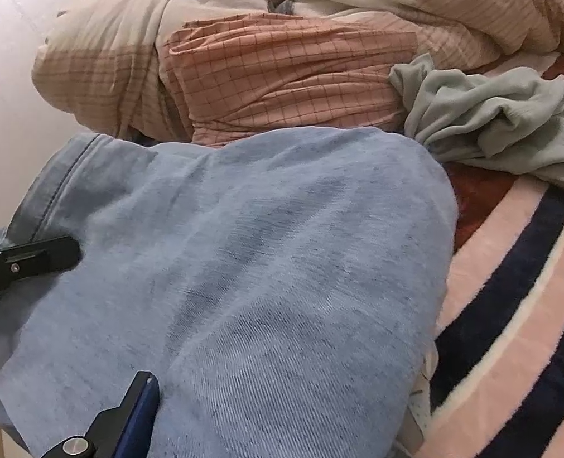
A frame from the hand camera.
The depth gap between the point at (327, 227) and the farther point at (313, 153) is 3.7 centimetres.
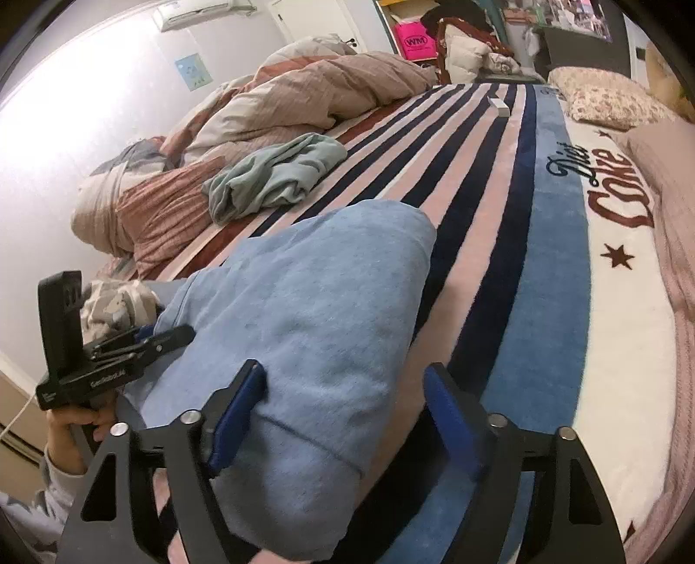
The depth gap between the point at (497, 263) and the farther point at (123, 255) is 41.1 centimetres.
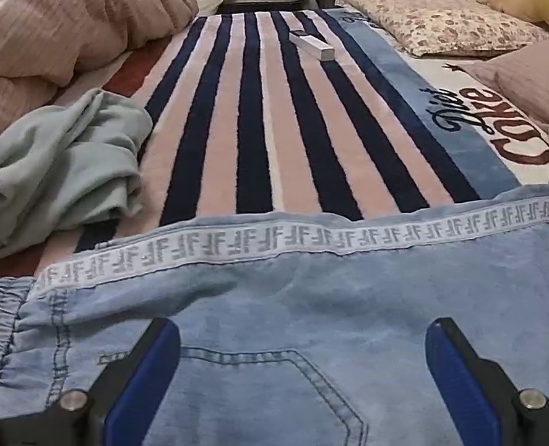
The depth gap between the point at (364, 427) and the farther point at (447, 295) is 7.2 centimetres.
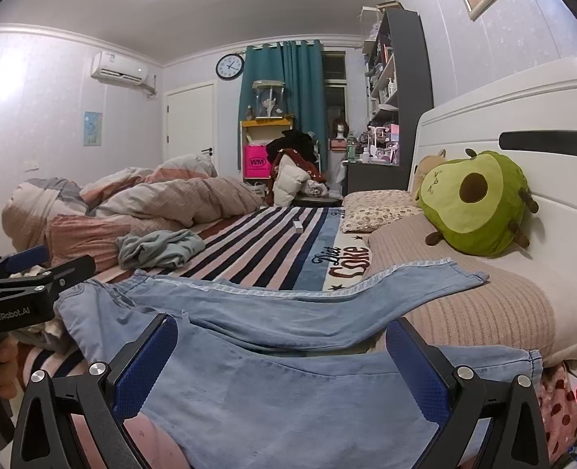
The depth gap between the point at (401, 246) and the farther point at (199, 81) is 239.2 centimetres.
